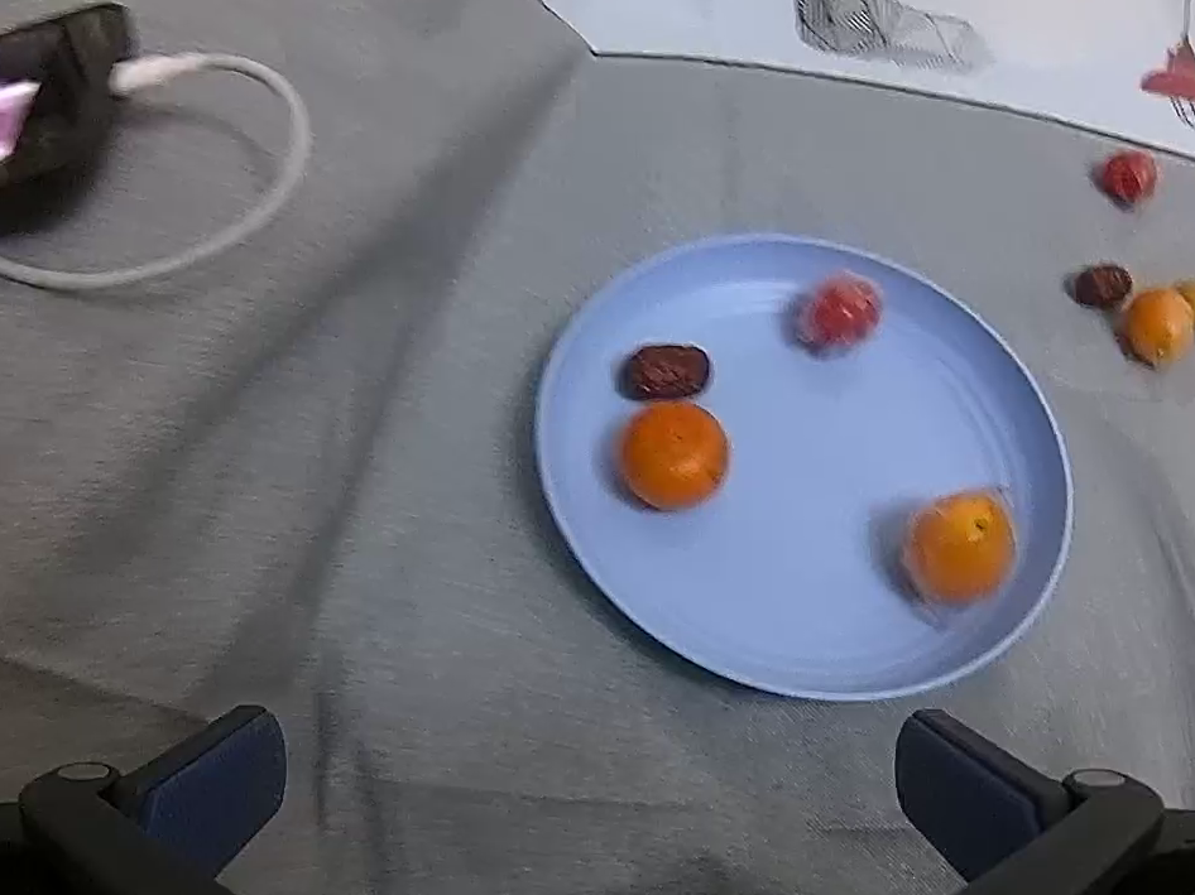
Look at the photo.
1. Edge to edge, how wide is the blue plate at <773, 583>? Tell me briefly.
Somewhere near 7.9 inches.
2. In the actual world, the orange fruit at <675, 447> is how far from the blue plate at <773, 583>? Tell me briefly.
2.3 inches
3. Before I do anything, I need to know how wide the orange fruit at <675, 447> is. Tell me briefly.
It's about 1.5 inches across.
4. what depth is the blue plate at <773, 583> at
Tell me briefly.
Around 12.6 inches.
